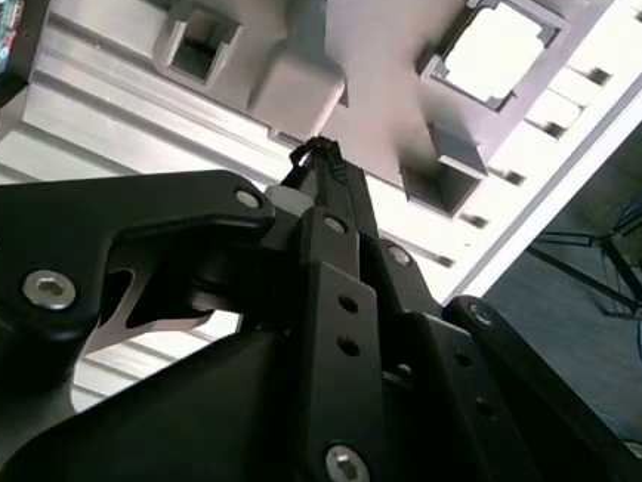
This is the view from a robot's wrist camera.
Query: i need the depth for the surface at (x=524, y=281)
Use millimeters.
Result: Looks like 1532 mm.
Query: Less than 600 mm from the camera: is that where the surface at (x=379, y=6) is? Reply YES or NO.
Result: YES
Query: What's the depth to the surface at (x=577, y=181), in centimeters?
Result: It's about 39.9 cm away.
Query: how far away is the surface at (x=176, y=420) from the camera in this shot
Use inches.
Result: Roughly 2.8 in.
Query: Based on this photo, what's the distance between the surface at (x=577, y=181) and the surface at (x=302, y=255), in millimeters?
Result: ~340 mm
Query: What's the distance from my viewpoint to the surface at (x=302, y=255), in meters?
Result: Its depth is about 0.111 m.
